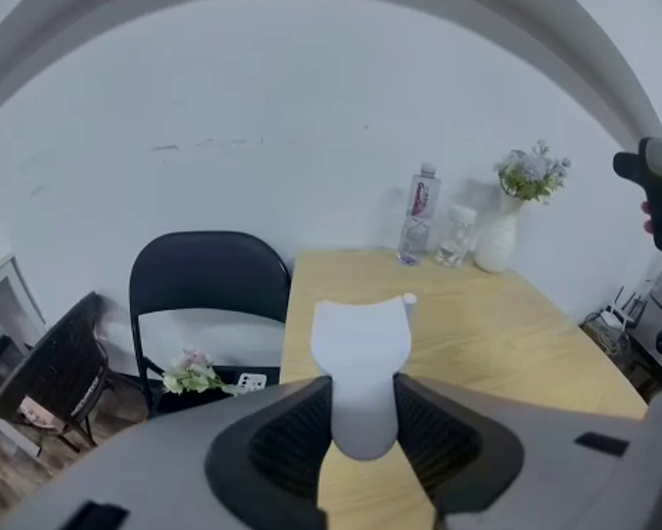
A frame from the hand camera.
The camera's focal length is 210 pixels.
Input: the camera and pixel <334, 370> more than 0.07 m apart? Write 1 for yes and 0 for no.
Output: 1
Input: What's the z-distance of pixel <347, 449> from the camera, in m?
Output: ~0.085 m
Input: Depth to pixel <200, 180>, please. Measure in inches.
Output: ~17.6 in
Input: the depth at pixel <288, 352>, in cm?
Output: ~28.0 cm
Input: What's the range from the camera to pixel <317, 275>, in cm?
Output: ~44.2 cm
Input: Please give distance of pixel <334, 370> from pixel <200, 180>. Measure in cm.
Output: ~51.9 cm
